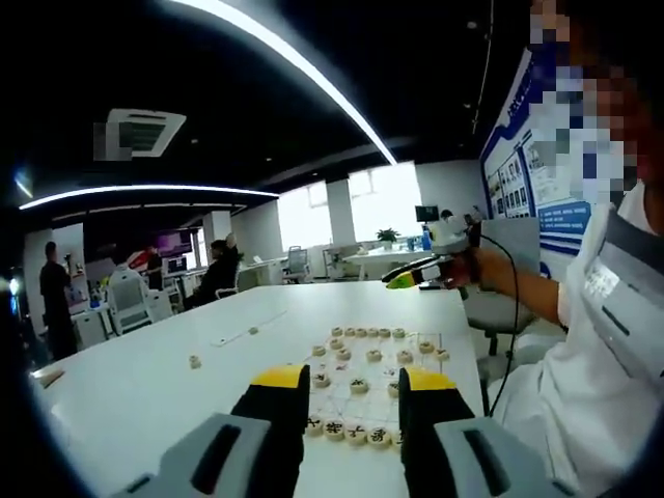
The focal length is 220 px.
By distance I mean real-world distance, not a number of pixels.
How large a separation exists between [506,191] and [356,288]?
3.260m

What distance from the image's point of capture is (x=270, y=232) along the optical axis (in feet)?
20.028

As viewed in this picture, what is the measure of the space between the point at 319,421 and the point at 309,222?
5710 millimetres

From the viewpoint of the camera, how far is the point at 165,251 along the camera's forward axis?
2.403 meters

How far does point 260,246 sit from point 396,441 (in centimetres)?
672.0

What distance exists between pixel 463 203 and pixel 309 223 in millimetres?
3835

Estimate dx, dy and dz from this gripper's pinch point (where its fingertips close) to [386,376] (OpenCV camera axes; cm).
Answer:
(6.4, 12.0, 18.9)

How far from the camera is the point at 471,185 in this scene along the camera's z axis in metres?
4.015

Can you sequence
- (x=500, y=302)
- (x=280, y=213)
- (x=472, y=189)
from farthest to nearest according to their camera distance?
(x=280, y=213) > (x=472, y=189) > (x=500, y=302)

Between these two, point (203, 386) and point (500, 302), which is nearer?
point (203, 386)

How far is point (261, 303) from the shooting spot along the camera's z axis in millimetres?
894

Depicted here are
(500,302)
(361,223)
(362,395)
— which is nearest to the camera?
(362,395)

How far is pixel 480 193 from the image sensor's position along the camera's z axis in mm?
3956

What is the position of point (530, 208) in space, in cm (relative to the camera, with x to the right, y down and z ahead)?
(220.4, -72.5, 188.2)

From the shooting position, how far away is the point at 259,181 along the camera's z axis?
4.722 meters

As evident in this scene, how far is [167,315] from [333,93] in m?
3.374

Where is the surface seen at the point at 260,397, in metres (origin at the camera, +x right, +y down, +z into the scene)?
(-0.035, 0.053, 0.073)

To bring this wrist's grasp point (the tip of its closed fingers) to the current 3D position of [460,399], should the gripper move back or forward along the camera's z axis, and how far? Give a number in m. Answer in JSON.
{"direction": "back", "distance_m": 0.054}

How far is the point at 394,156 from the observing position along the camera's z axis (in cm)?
417.3

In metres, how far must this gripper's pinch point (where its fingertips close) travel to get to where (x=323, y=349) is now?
0.315

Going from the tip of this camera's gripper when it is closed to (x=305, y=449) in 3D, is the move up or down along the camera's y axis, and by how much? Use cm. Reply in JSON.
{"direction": "down", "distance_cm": 15.2}

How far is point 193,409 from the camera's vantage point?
0.755 feet

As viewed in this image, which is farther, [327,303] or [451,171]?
[451,171]

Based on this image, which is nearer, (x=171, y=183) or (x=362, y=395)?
(x=362, y=395)

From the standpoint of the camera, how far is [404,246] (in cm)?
303.9

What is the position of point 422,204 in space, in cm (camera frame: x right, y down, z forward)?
(165.8, -139.5, 450.5)

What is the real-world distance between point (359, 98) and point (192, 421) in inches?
128.00
